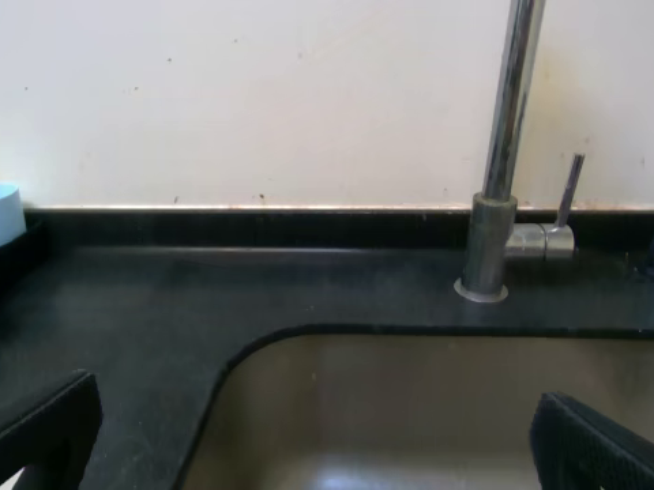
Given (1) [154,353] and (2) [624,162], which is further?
(2) [624,162]

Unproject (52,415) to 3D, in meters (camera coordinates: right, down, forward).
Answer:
(-0.050, 0.031, 0.079)

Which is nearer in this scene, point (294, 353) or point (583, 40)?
point (294, 353)

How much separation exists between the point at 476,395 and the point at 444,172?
0.235 m

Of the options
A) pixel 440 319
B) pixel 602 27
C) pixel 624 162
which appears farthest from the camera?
pixel 624 162

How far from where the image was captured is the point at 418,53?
1.470 ft

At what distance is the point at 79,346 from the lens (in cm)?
37.3

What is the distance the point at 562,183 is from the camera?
1.655 feet

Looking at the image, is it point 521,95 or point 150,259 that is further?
point 150,259

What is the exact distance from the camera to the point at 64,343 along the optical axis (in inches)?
14.83

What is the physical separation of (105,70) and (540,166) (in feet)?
1.578

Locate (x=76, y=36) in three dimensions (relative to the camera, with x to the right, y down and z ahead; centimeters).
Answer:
(-25.8, -21.6, 45.2)

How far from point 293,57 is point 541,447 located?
0.435 meters

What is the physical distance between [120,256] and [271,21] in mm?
308

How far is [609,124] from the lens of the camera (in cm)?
47.8

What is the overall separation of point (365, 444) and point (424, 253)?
8.33 inches

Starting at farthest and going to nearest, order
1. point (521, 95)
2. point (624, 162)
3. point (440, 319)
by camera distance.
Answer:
point (624, 162) → point (440, 319) → point (521, 95)

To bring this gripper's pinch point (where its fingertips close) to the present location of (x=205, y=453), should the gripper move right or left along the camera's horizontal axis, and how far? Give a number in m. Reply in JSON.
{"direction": "left", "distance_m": 0.076}

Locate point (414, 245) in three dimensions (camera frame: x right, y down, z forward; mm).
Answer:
(99, 1, 511)

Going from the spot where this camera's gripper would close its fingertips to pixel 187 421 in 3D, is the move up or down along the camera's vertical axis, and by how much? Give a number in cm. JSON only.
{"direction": "down", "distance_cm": 8.6}

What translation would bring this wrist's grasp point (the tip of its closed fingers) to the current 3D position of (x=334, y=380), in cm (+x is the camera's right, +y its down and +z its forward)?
(0.9, 9.0, 29.9)

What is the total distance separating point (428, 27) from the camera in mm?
439

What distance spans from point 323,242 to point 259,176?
0.345 feet

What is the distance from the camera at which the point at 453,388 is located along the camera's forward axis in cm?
40.2

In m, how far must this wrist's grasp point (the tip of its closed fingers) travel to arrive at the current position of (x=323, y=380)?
0.309

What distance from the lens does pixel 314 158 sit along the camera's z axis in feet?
1.620

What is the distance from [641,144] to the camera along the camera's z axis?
19.10 inches
